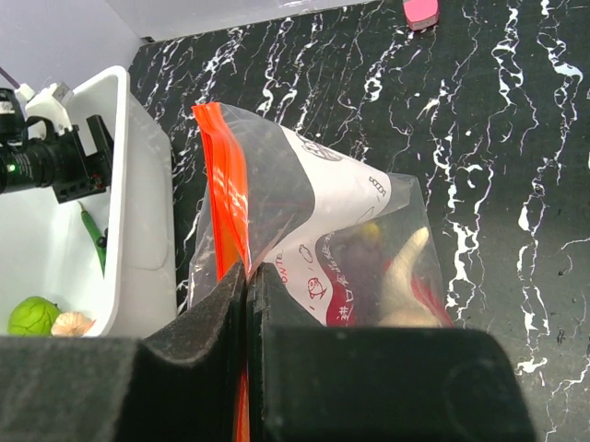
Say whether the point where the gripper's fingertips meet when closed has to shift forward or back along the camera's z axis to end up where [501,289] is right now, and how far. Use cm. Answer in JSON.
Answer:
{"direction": "forward", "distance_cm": 23.3}

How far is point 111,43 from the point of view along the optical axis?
0.837m

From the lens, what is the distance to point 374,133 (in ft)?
1.697

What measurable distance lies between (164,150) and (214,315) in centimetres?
58.0

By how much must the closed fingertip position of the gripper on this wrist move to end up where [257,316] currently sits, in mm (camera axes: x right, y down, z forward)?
(8, 4, -54)

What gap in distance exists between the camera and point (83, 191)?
54.4 centimetres

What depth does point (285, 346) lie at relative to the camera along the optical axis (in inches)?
1.53

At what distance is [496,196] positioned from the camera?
0.423m

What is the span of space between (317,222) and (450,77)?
432 millimetres

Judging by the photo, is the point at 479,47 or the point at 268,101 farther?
the point at 268,101

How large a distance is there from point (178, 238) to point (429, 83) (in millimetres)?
396

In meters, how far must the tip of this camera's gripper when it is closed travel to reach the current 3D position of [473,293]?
0.310

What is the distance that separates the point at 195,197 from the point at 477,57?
418 mm

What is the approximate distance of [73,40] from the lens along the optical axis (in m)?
0.763

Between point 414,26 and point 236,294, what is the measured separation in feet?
1.850

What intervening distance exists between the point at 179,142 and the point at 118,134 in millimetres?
181

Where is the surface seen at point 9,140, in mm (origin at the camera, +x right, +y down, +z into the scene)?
(-342, -97, 455)

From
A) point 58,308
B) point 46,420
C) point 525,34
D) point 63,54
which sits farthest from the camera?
point 63,54

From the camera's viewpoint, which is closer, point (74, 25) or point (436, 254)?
point (436, 254)

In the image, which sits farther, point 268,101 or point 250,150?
point 268,101

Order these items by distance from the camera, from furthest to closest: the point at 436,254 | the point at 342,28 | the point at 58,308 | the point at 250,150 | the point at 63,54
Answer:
the point at 63,54 → the point at 342,28 → the point at 58,308 → the point at 436,254 → the point at 250,150

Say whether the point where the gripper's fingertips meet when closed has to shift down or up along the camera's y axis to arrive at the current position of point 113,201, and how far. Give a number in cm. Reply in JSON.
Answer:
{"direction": "up", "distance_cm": 4.1}

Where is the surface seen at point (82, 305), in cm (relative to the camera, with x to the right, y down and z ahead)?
(-31.9, 12.6, 57.6)

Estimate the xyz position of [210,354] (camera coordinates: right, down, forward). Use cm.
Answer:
(-1.4, 2.2, 6.4)

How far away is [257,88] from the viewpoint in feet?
2.112

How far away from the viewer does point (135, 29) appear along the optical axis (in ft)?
2.872

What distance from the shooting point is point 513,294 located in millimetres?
376
